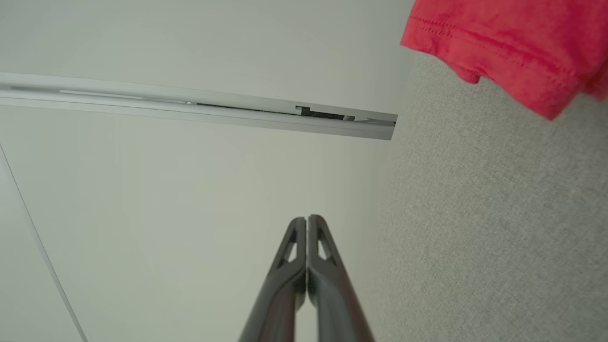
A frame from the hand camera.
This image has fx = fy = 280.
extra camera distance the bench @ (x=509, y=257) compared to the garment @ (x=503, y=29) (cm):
3.7
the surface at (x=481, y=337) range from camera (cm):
17.7
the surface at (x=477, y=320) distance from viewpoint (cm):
18.3
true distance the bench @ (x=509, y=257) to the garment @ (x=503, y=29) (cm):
12.6
